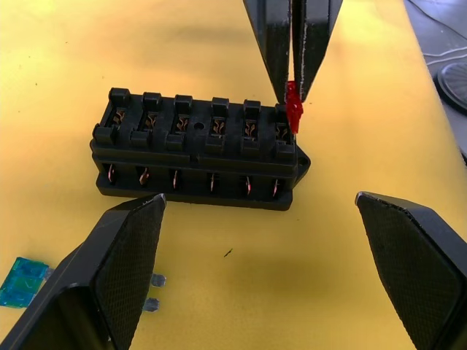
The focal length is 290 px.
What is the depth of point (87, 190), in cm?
15.1
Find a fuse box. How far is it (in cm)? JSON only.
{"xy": [197, 149], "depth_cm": 12.9}
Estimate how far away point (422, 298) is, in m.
0.069
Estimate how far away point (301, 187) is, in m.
0.148
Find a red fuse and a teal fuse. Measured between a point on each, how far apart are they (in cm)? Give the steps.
Red fuse: at (293, 108), depth: about 11.9 cm
Teal fuse: at (22, 279), depth: about 11.4 cm
Offset in the image plane: about 12.9 cm
Depth offset = 11.9 - 11.4 = 0.5 cm
Straight-line distance = sqrt(offset in the image plane^2 + depth offset^2) = sqrt(12.9^2 + 0.5^2) = 12.9 cm
